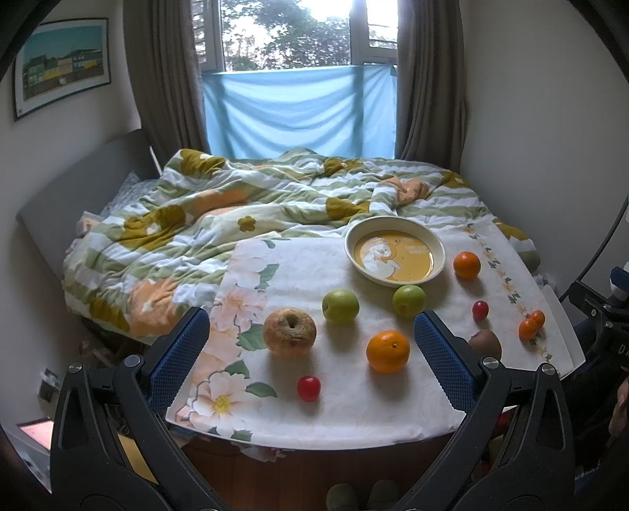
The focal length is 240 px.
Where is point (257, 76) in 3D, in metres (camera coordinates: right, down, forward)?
(-0.366, -1.071, 1.287)

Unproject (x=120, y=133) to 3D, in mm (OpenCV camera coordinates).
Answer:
(-1254, -698, 1076)

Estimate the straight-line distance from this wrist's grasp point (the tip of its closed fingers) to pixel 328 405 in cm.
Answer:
21.3

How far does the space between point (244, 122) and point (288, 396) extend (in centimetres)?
163.6

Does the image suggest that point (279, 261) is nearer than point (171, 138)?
Yes

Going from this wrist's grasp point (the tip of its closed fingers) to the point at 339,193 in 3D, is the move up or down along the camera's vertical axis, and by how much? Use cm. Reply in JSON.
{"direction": "up", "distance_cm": 24.7}

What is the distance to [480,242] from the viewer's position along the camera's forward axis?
479 millimetres

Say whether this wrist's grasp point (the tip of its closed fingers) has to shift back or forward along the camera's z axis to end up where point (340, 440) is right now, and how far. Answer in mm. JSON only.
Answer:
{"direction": "forward", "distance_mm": 80}

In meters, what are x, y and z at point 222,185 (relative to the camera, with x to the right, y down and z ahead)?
(-0.395, -0.238, 0.981)

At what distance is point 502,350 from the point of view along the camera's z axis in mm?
270

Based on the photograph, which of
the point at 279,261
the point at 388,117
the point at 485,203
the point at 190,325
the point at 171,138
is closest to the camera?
the point at 190,325

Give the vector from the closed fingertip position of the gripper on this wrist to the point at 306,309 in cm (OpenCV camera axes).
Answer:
(-1.0, 7.6, 24.8)

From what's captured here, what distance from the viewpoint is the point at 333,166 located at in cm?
126.0

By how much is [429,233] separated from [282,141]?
136.2 centimetres

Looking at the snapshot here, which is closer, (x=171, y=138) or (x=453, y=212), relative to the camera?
(x=453, y=212)

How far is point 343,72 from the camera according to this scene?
1.28 metres

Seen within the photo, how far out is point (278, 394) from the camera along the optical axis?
0.27m

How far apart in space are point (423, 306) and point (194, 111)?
5.152 feet

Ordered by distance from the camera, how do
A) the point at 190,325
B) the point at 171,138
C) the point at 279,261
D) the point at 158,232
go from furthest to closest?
1. the point at 171,138
2. the point at 158,232
3. the point at 279,261
4. the point at 190,325

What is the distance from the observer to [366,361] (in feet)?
0.98

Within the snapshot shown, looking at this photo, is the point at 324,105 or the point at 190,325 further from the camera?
the point at 324,105

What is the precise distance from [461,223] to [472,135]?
29.31 inches

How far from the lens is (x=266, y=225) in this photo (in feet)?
2.83

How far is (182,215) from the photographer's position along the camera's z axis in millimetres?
923

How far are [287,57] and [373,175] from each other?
0.98m

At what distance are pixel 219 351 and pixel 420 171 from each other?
1295 mm

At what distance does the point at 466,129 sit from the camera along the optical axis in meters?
1.18
